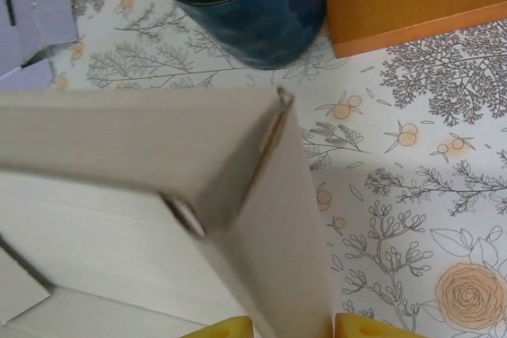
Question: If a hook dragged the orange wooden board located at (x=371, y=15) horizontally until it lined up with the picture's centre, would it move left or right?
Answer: left

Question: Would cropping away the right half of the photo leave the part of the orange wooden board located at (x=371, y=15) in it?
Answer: no

